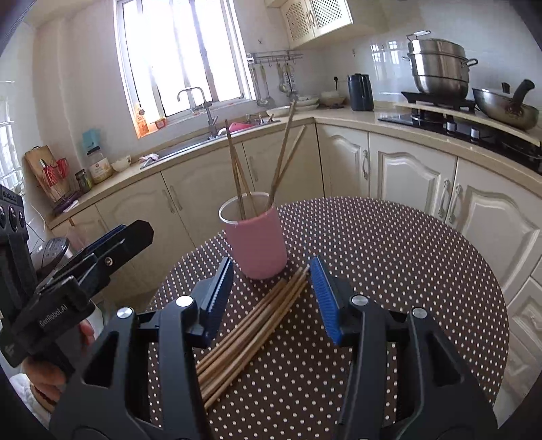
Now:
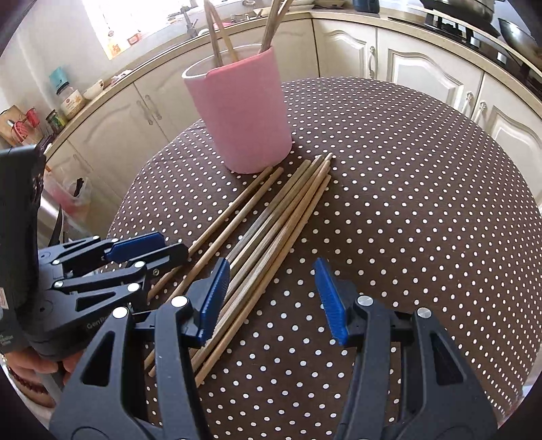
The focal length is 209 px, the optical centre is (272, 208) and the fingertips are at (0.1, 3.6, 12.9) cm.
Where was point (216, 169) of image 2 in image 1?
[235, 273]
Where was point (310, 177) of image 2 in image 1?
[303, 278]
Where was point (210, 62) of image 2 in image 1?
[235, 203]
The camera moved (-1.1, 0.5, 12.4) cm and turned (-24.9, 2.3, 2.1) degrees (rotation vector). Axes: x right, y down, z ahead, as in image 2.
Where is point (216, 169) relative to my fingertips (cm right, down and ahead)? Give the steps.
Match in image 1: (235, 273)
Lens distortion: too large to triangulate
Depth: about 22.9 cm
Right of the camera: about -6.4 cm
Down from the camera: about -4.4 cm
From the fingertips = (right, down, depth) - fingertips = (-6.4, -4.4, 22.9) - (0.1, 3.6, 12.9) = (-6.5, -8.0, 10.0) cm
Between the fingers? no
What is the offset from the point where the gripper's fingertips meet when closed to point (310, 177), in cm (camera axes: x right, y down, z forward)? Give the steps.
Match in image 1: (303, 278)
Lens distortion: too large to triangulate
Depth: about 18.4 cm
Right of the camera = (x - centre x) * depth / focal length = (310 - 272) * 18.4 / 209 = 3.3 cm
Down from the camera = (y - centre y) * depth / focal length = (177 - 208) * 18.4 / 209 = -2.7 cm
From the fingertips = (right, down, depth) - fingertips = (3.3, -2.7, 18.4) - (0.1, 3.6, 12.9) = (3.2, -6.3, 5.5) cm
Between the fingers? no
